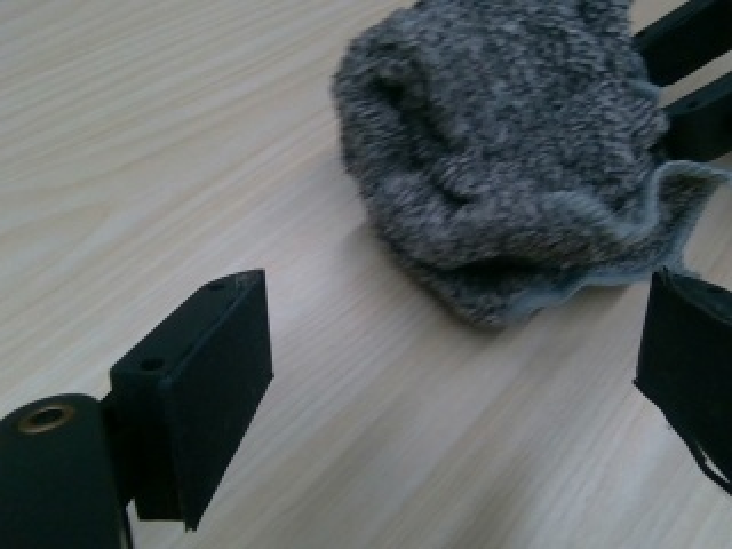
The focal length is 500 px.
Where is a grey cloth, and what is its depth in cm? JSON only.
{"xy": [531, 204], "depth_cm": 12.9}
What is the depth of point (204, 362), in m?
0.073
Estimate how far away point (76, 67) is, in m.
0.201
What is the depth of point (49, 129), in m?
0.181
